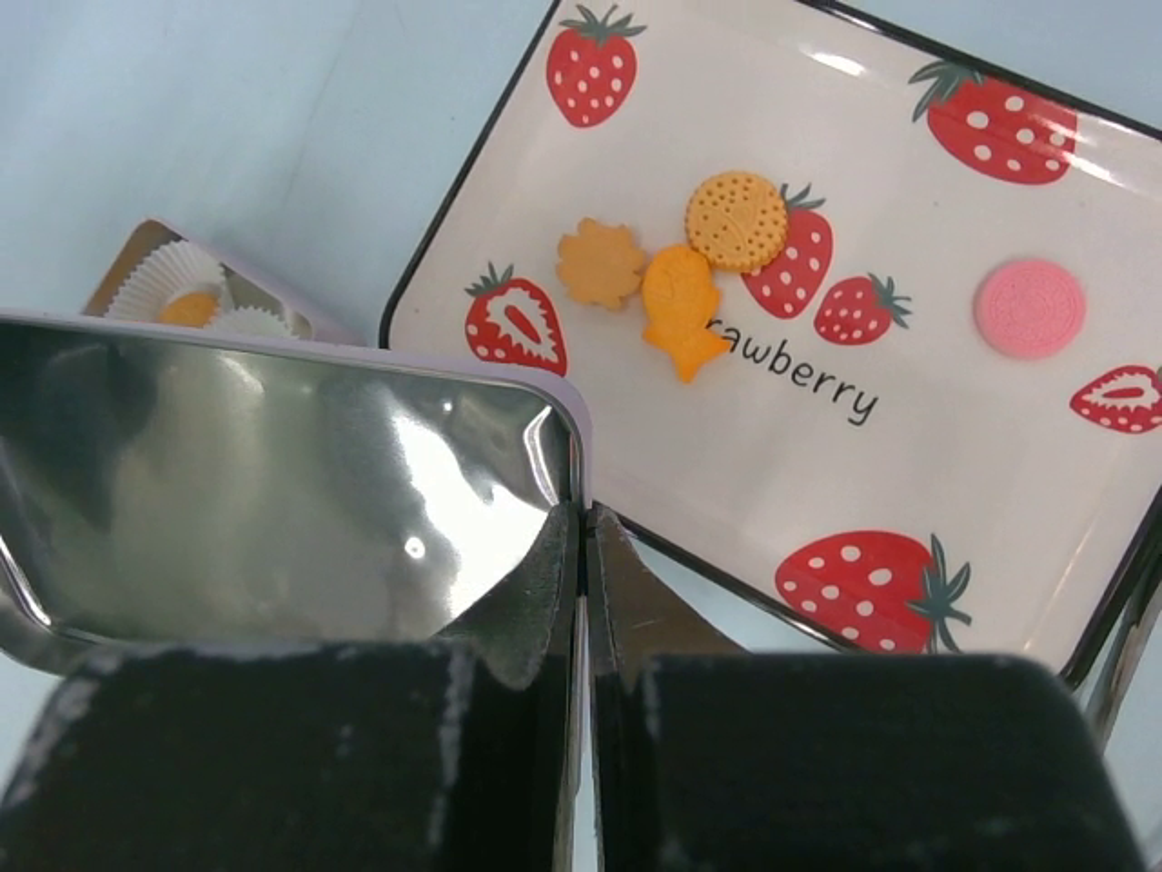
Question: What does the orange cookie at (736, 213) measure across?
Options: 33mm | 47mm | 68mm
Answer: 47mm

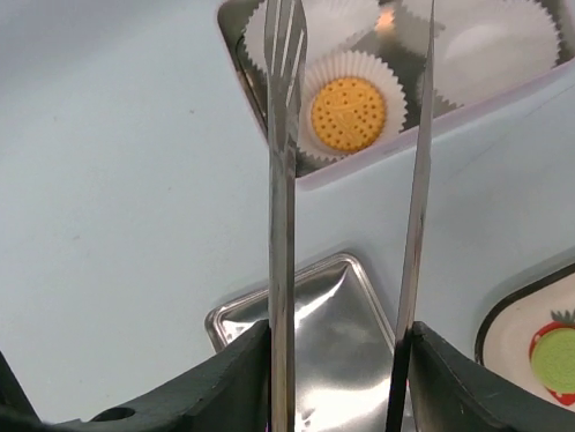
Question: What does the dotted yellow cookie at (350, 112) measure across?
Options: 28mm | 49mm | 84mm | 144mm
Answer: 49mm

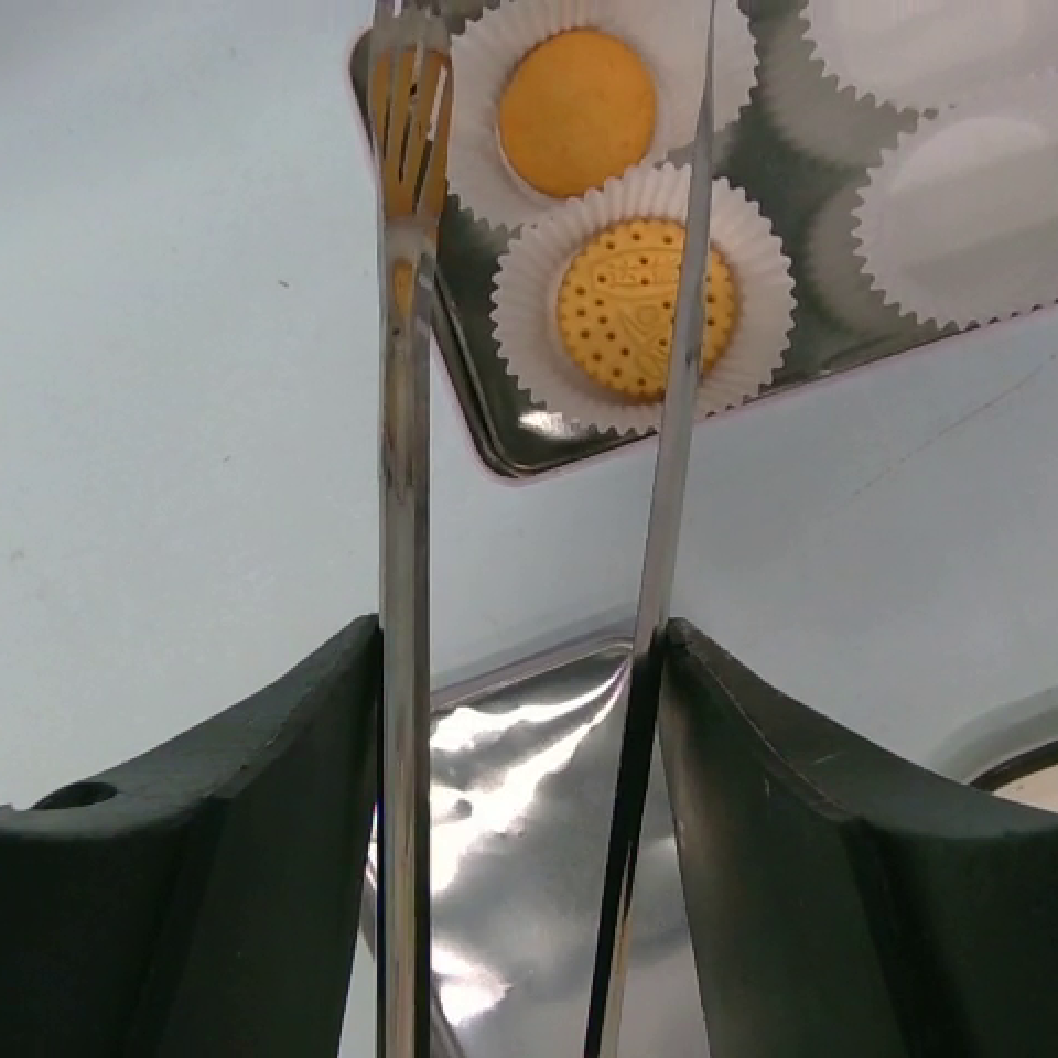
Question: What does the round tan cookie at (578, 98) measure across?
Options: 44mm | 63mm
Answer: 44mm

